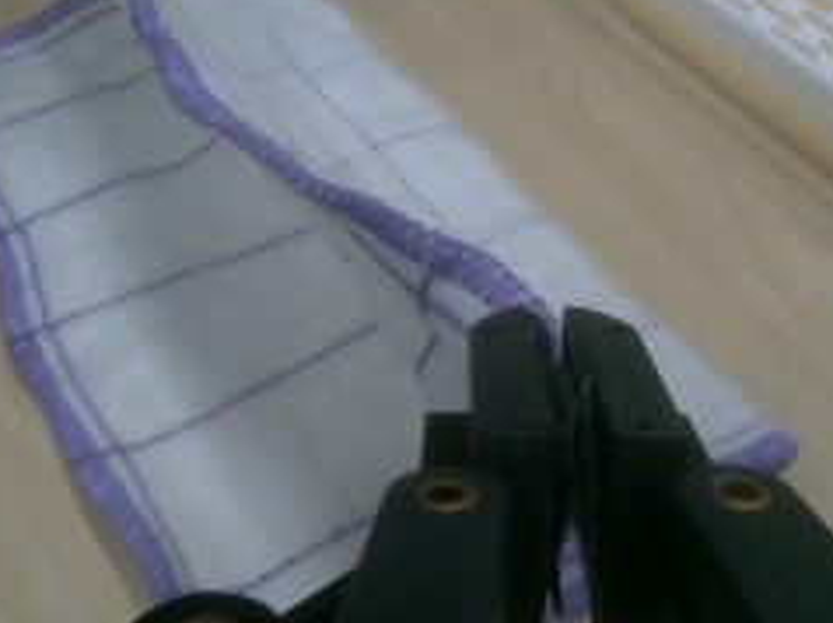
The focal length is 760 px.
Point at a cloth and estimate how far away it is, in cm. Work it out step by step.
Location: (257, 232)
Edges: (104, 509), (466, 138)
Apparent span = sqrt((466 - 104)**2 + (509 - 138)**2) = 518 px
Actual span ~ 15.2 cm
Depth = focal length * actual span / apparent span = 760 * 15.2 / 518 = 22.3 cm
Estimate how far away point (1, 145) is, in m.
0.24
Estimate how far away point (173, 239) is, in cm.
22.1
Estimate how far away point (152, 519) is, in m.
0.18
